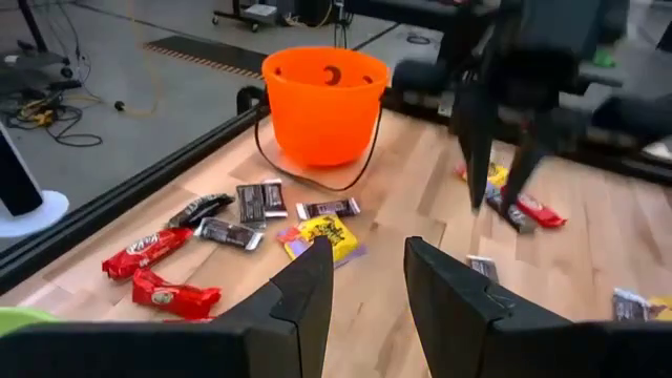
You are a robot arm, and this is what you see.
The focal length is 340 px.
Pushing it toward the image centre, which direction does the lime green bucket at [17, 316] go: left or right?
right

Right or left: which direction should I push the lime green bucket at [17, 316] to close its gap with the photo's centre line?
right

